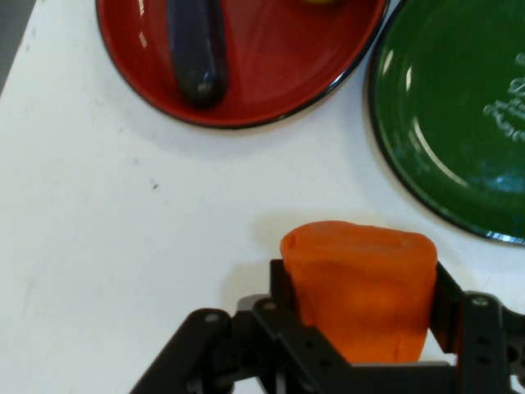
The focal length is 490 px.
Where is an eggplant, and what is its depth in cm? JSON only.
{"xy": [196, 50], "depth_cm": 40.7}
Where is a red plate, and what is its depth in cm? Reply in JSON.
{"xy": [271, 75], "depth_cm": 41.9}
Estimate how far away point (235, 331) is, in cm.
13.3
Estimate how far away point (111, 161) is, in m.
0.454
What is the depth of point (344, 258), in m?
0.161
